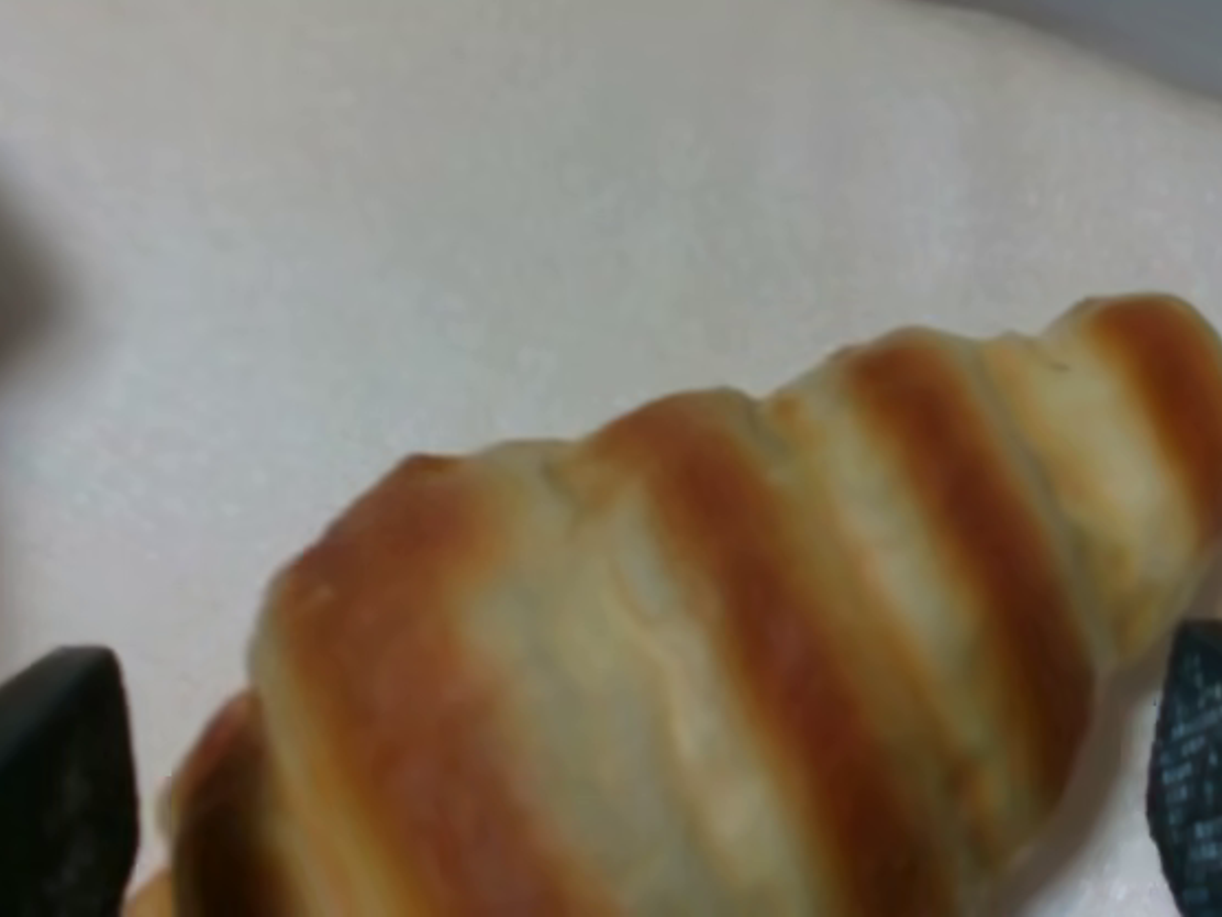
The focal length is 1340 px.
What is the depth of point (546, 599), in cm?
12.1
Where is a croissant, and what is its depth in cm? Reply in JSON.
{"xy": [750, 632], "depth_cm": 11.8}
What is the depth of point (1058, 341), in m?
0.145
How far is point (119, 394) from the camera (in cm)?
17.7
